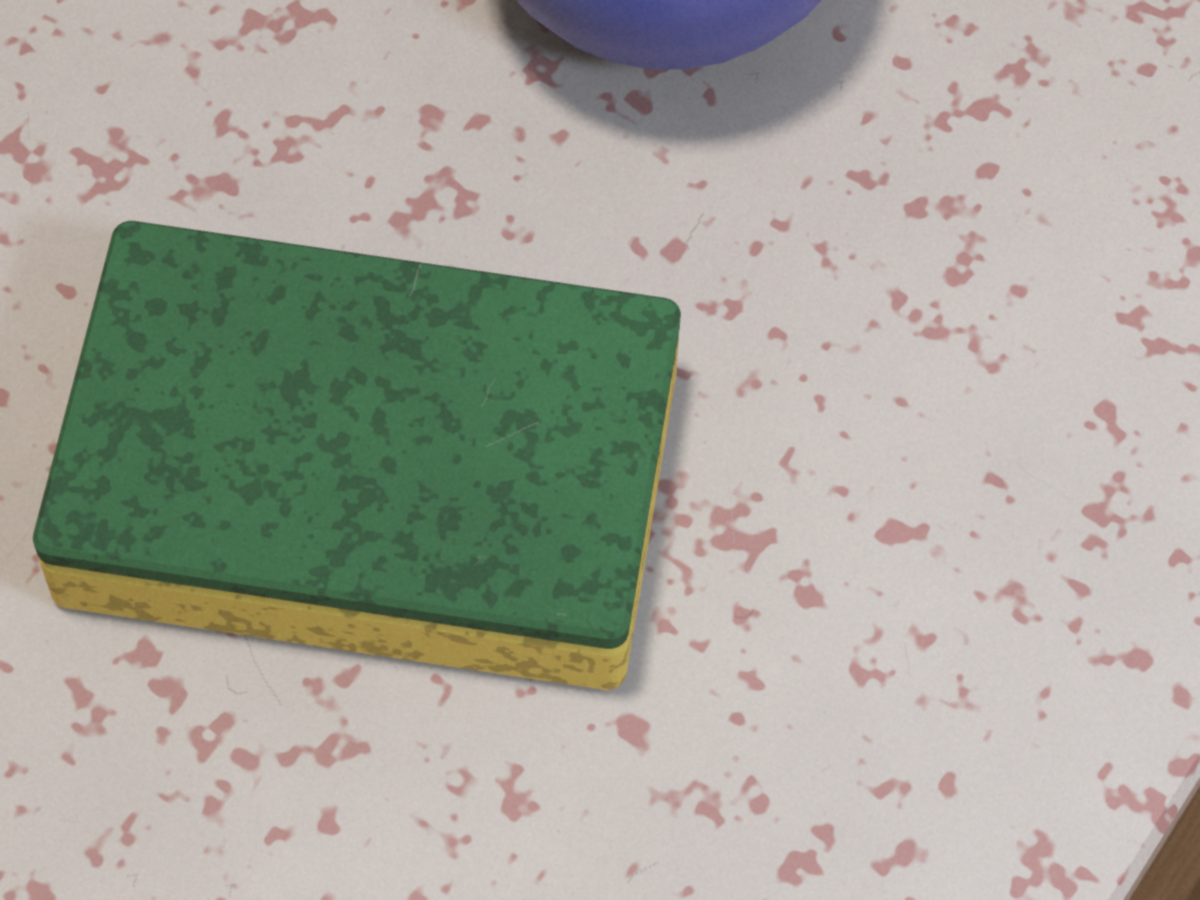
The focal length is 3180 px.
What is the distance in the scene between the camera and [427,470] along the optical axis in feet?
1.71

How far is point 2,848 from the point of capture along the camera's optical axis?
51.5cm

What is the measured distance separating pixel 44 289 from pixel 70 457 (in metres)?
0.05

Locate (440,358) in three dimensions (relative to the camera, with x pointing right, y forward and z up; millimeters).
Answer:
(-27, 529, 15)

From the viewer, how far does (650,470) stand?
52.1cm

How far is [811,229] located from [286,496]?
0.372 ft

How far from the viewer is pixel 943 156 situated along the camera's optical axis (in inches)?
22.72

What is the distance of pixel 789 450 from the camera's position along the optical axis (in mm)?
550

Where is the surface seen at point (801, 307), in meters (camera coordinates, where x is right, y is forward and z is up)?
(0.036, 0.562, 0.025)

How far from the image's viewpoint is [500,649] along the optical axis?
0.52m

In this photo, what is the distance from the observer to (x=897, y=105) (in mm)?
582

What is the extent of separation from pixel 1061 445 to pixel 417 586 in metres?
0.12

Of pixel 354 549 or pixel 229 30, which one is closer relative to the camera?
pixel 354 549

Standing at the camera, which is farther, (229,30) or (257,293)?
(229,30)

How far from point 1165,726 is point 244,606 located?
0.504 ft

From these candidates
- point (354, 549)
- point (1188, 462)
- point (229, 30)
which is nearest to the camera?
point (354, 549)

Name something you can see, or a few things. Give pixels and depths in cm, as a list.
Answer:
- sponge (362, 454): 52.1 cm

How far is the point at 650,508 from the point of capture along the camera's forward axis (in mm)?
526
